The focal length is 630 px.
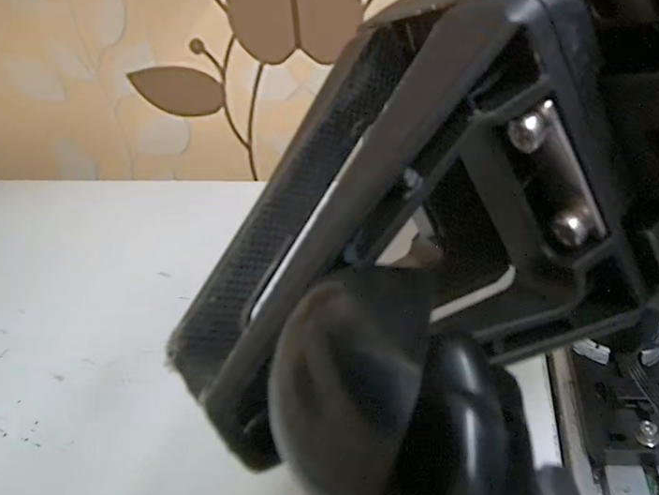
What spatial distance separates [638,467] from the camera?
1.147 ft

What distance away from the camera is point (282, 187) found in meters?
0.145

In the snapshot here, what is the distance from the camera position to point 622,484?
0.342 m

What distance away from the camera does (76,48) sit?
75.0cm

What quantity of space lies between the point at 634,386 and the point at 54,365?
38.9 centimetres

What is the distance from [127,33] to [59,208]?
0.191 m

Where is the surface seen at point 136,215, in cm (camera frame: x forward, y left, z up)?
(66.7, 18.0, 3.5)

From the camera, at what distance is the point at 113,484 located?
1.320 ft

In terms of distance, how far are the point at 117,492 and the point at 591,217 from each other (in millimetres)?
343

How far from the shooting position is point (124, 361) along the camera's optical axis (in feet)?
1.600

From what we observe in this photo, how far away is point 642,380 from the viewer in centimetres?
38.1

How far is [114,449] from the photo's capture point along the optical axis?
423 millimetres

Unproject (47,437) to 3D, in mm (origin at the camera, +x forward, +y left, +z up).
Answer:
(439, 161, -101)

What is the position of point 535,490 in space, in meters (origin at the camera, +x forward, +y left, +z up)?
(0.083, -0.027, -0.029)

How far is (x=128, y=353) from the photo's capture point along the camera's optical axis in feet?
1.623
